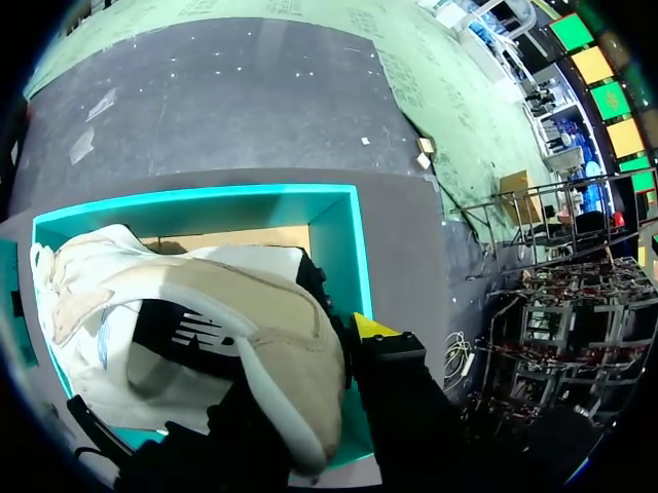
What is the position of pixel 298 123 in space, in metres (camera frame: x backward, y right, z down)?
(-1.161, -0.195, -0.671)

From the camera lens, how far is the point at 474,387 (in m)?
1.519

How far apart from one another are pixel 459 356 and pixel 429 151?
171.4 centimetres

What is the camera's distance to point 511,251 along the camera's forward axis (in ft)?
6.374

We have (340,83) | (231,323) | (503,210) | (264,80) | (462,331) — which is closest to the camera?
(231,323)

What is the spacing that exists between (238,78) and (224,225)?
1.406 metres

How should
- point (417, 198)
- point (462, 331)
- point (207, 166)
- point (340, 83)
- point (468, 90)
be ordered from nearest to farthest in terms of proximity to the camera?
point (417, 198) → point (207, 166) → point (340, 83) → point (462, 331) → point (468, 90)

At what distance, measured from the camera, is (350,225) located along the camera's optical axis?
0.179 metres

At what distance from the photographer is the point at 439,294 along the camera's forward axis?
0.389 m

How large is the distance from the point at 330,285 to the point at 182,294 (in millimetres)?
176

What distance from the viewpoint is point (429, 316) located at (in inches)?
14.71

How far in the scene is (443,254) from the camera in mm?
403

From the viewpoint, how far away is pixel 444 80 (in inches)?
76.72

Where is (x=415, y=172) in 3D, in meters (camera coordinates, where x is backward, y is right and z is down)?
(-1.435, 0.605, -0.465)

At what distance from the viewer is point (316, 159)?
3.844 feet

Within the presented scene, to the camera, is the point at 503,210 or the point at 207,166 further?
the point at 503,210

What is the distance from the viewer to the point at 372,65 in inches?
59.02

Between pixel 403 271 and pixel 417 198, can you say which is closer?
pixel 403 271

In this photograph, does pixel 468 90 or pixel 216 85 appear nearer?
pixel 216 85

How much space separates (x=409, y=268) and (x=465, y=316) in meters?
1.590

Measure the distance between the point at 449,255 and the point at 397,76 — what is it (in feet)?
5.511

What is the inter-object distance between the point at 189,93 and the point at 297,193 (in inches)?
56.58

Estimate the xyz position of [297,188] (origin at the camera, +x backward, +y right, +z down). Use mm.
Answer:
(-161, -26, -37)
